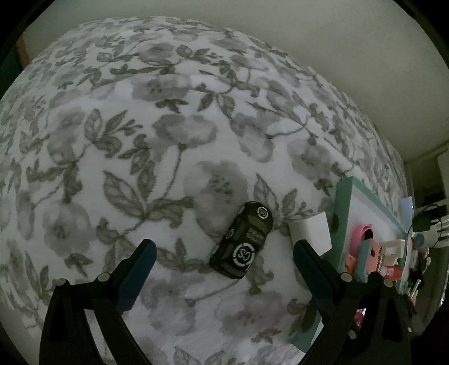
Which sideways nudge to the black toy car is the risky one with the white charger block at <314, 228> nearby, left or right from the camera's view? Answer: right
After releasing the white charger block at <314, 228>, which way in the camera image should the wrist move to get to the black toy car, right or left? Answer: left
